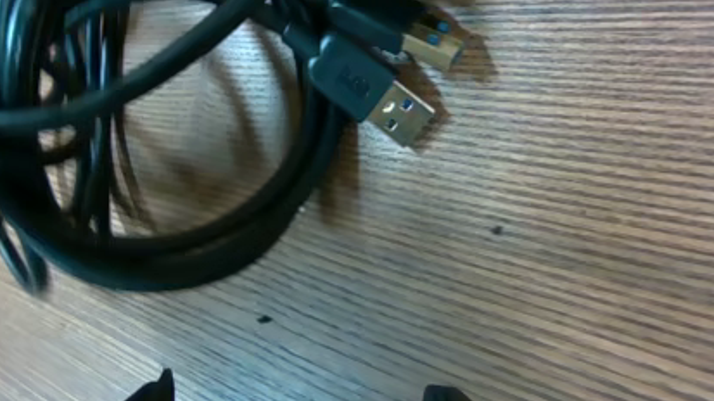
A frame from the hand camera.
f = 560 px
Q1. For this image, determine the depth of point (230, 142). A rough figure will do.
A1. Approximately 173 mm

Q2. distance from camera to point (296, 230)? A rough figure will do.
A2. Approximately 159 mm

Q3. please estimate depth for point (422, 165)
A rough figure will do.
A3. Approximately 140 mm

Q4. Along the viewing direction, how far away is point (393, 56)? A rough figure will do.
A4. Approximately 144 mm

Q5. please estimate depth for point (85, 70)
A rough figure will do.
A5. Approximately 183 mm

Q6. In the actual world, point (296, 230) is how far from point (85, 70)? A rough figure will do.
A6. Approximately 95 mm

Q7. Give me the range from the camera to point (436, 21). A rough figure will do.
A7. Approximately 133 mm

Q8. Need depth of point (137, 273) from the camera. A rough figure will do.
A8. Approximately 139 mm

